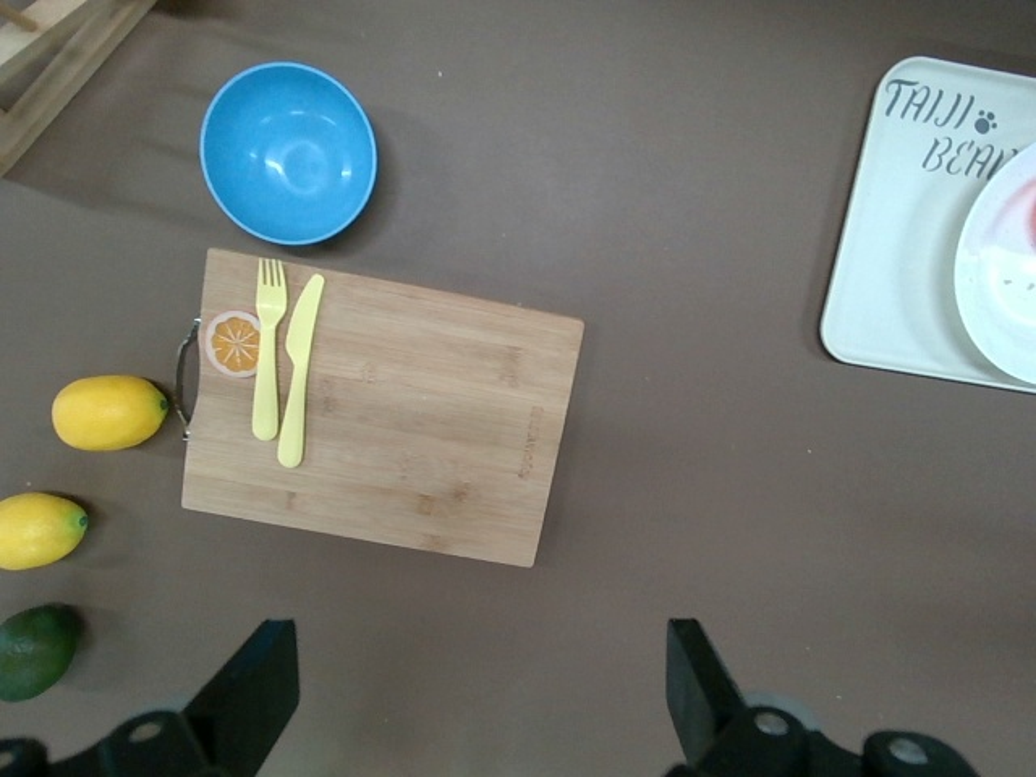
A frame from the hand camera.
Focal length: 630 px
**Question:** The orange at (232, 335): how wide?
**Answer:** Just about 1.9 inches.

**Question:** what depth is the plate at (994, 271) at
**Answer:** Roughly 22.5 inches from the viewpoint.

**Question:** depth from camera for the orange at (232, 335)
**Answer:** It's roughly 21.3 inches from the lens.

